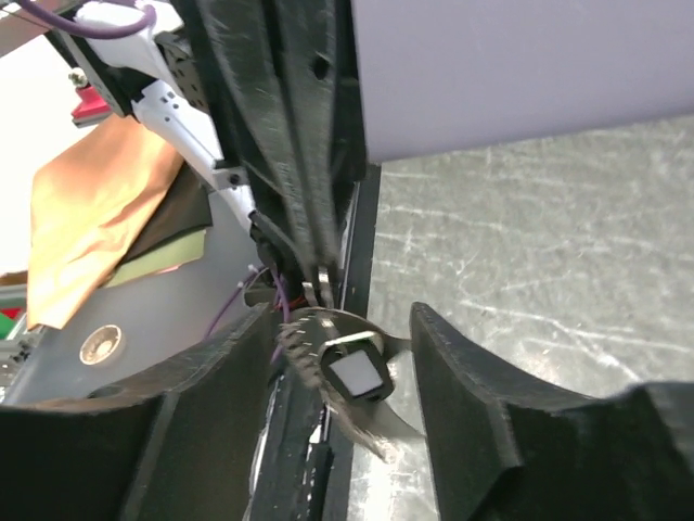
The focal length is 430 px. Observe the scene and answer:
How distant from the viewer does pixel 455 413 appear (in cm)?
8.5

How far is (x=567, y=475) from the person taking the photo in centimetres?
4.7

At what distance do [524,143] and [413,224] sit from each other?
0.775 ft

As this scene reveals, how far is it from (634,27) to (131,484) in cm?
75.7

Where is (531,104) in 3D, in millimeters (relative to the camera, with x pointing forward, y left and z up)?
(679, -283, 246)

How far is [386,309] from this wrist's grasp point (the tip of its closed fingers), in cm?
40.3

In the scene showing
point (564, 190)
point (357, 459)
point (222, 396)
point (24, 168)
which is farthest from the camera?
point (24, 168)

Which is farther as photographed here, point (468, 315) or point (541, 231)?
point (541, 231)

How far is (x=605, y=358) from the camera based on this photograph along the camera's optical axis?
0.435 m

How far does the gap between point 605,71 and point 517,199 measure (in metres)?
0.240

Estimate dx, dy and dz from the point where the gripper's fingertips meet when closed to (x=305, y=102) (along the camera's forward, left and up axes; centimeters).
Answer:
(1.2, 1.4, 7.7)

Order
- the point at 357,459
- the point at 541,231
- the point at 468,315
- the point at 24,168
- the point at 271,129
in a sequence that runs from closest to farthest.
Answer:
the point at 271,129 < the point at 357,459 < the point at 468,315 < the point at 541,231 < the point at 24,168

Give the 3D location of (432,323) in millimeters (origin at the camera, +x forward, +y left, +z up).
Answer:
(119, -22, -18)

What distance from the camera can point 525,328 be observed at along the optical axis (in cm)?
48.0

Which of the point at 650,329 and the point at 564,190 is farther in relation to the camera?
the point at 564,190

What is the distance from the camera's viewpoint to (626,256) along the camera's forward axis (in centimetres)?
50.5

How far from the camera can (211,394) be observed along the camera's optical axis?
8.9 centimetres

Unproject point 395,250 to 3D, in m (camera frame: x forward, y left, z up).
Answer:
(0.609, -0.057, 0.012)

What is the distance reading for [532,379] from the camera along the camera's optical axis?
0.082m

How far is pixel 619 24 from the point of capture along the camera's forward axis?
581 mm

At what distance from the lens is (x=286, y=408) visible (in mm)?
488

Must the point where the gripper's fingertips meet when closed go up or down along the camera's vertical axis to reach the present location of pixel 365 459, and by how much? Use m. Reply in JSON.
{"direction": "down", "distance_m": 0.186}

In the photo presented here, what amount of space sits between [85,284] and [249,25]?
0.680 meters

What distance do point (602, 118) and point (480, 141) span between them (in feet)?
0.630

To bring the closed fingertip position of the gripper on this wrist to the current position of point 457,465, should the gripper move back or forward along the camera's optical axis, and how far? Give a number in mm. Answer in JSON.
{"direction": "back", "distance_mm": 65}

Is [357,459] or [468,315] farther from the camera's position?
[468,315]

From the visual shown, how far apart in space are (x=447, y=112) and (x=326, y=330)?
2.067 feet
